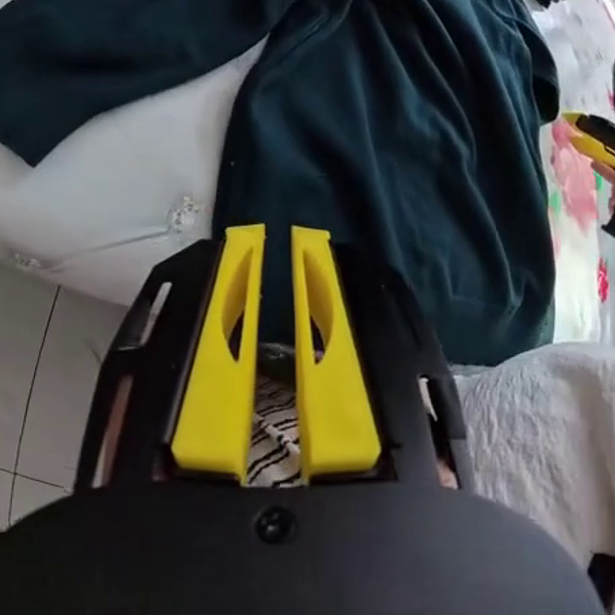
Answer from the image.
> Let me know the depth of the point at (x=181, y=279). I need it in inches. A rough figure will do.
Around 4 in
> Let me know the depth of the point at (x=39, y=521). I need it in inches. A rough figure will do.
Around 2 in
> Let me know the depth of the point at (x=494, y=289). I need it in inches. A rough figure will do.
Around 13 in
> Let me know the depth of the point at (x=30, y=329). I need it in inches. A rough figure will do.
Around 30 in
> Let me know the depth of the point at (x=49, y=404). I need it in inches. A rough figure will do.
Around 32 in
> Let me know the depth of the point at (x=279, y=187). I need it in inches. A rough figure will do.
Around 9 in
